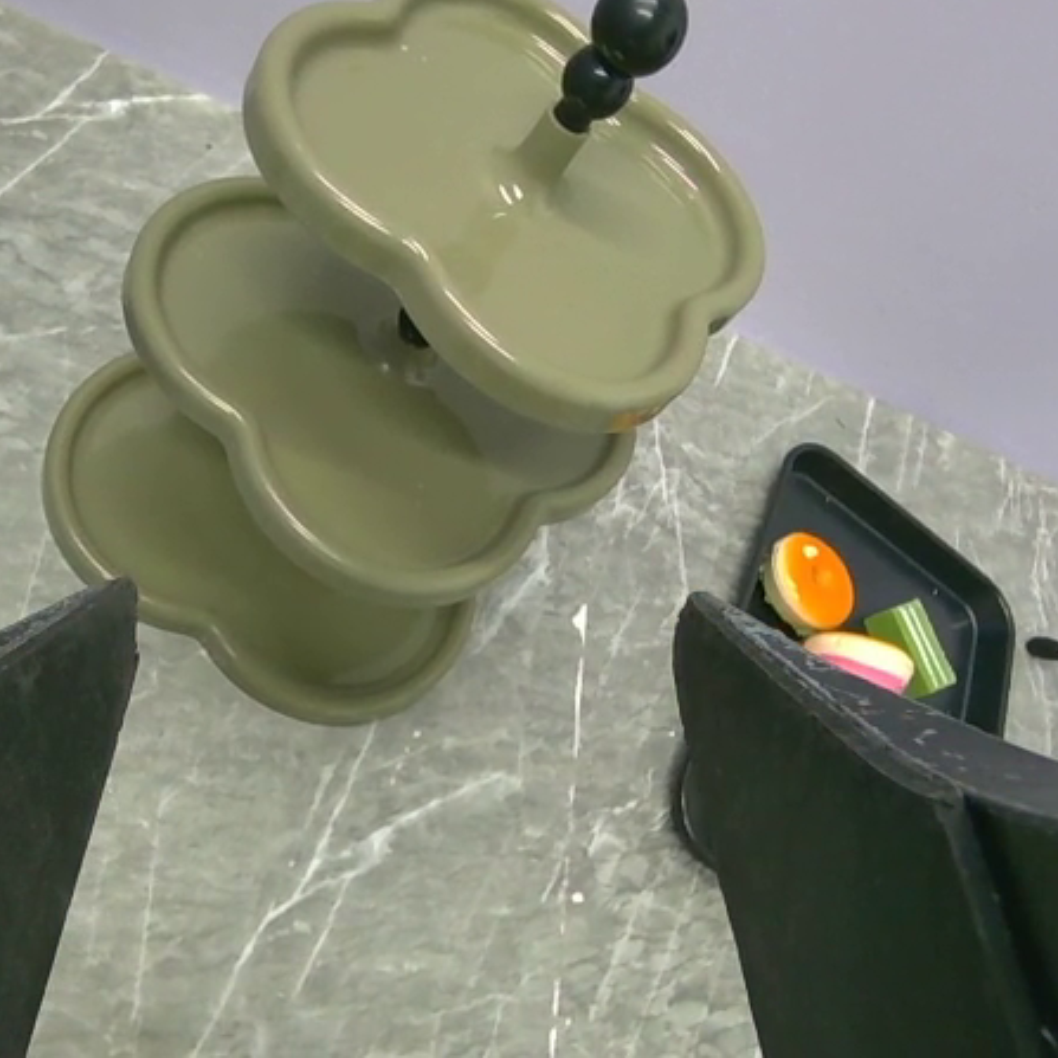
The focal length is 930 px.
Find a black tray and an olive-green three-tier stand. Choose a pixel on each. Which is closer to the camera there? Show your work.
Black tray: pixel (898, 559), depth ≈ 73.7 cm
Olive-green three-tier stand: pixel (455, 306), depth ≈ 27.8 cm
Compare the depths: 27.8 < 73.7
Closer: olive-green three-tier stand
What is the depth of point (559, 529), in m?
0.61
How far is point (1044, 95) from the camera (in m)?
0.55
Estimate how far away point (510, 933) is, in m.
0.49
